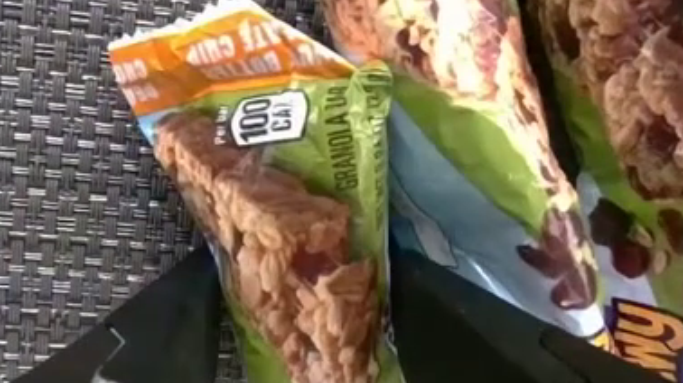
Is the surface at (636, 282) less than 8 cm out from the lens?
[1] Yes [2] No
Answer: [2]
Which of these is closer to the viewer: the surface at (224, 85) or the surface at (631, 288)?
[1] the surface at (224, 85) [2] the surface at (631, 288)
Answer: [1]
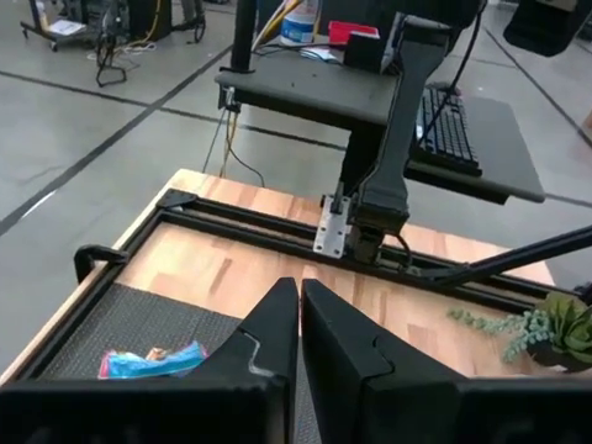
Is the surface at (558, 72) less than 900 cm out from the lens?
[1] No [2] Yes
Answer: [2]
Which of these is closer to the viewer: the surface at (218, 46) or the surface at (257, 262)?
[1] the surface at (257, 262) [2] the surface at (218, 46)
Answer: [1]
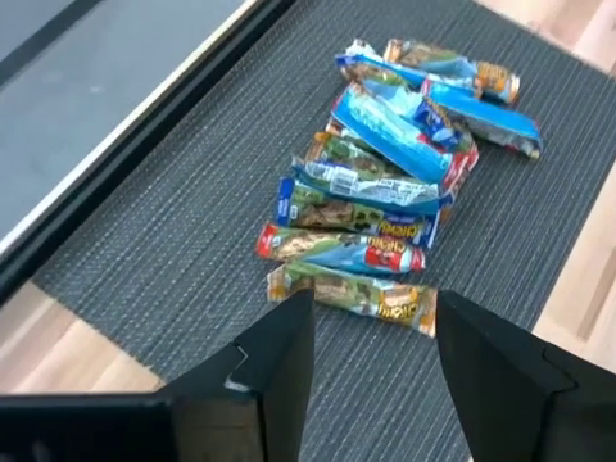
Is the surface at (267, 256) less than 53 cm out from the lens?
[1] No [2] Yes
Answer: [2]
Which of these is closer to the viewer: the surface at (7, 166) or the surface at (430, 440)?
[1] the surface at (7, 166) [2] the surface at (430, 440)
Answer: [2]
